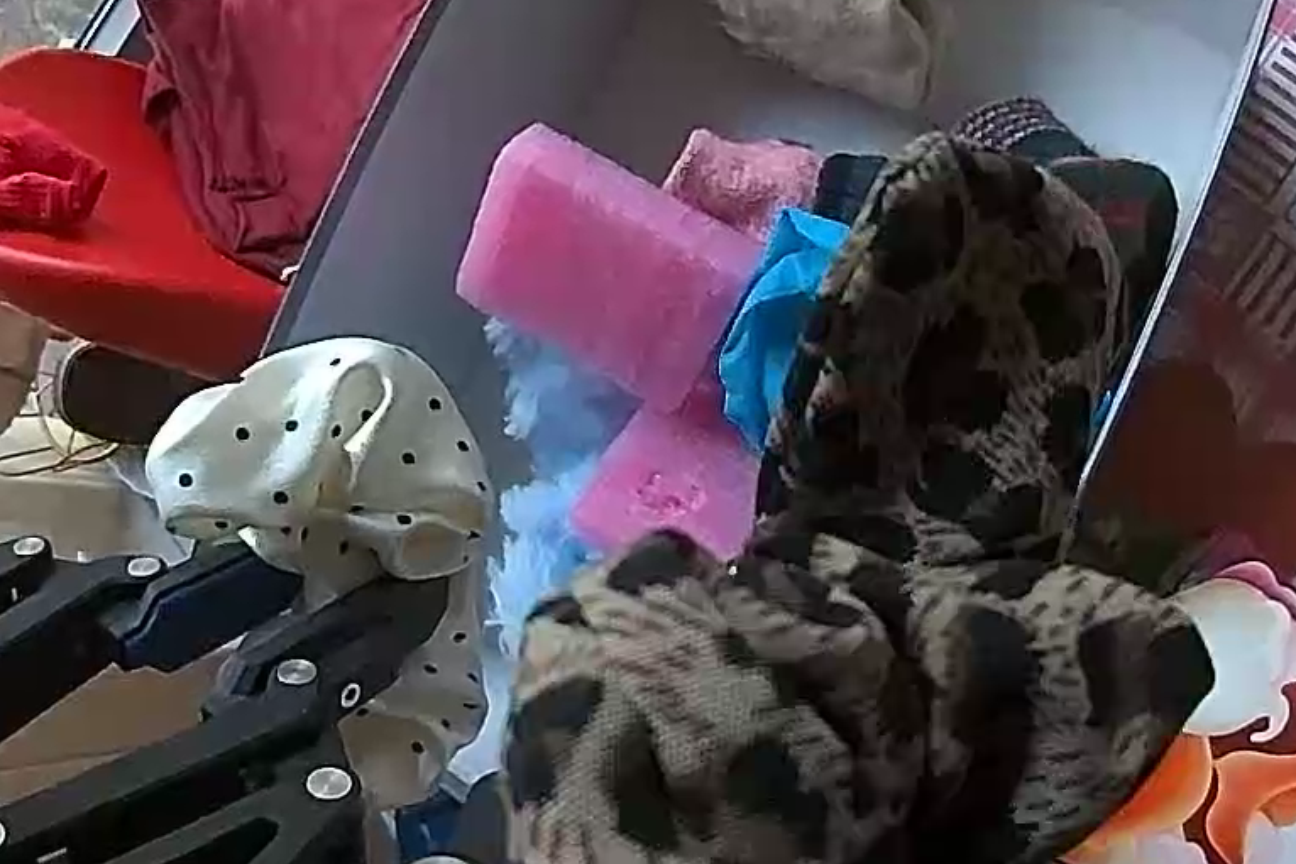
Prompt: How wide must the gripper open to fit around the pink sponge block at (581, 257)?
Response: Just about 1.8 inches.

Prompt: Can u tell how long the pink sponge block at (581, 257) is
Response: It comes to about 2.6 inches.

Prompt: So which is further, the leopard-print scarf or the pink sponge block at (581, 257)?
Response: The pink sponge block, it's more distant.

